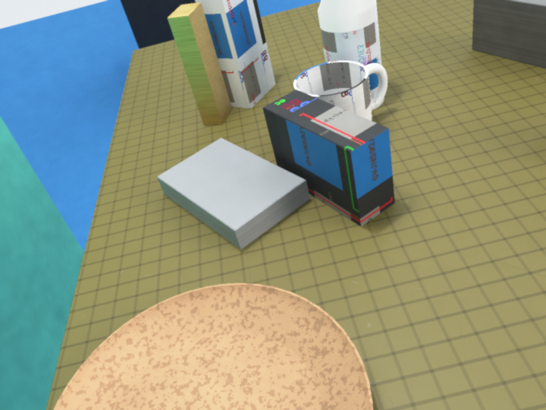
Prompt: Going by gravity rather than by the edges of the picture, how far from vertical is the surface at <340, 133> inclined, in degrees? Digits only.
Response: 90

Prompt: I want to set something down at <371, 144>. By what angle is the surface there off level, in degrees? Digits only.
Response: 89

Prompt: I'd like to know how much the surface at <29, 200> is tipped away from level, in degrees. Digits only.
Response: 90

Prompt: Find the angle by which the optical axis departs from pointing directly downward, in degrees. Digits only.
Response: 52

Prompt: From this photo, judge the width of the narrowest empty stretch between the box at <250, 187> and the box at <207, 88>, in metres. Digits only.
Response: 0.070

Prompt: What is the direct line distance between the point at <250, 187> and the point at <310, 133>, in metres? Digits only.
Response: 0.084

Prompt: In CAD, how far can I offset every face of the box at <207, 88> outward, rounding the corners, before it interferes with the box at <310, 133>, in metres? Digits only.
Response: 0.142

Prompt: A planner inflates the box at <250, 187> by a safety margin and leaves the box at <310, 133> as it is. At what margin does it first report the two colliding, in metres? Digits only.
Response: 0.005

